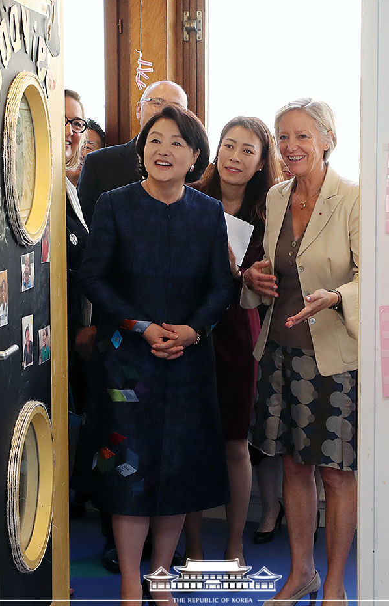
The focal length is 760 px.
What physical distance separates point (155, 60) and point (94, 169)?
38 cm

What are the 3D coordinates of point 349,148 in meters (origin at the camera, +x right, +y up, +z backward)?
(0.46, 0.46, -2.24)

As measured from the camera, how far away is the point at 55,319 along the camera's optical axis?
7.55 feet

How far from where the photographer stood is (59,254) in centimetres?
233

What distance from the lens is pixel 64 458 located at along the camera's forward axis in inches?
93.9

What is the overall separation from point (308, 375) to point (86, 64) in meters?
1.18

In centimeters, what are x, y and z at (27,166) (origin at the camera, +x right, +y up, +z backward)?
(-46, 38, -211)

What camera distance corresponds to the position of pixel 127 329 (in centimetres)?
235

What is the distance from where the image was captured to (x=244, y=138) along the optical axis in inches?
89.8

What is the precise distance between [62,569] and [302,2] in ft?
6.09

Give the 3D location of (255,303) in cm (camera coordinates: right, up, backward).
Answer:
(19, 0, -236)

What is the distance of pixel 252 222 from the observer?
7.69ft

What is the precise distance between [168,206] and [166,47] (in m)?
0.48

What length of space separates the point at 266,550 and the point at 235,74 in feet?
4.88

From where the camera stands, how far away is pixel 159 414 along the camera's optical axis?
2.38 m

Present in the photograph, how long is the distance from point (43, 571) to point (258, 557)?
2.23 feet

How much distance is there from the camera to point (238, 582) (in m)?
2.47

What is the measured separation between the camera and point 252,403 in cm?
240
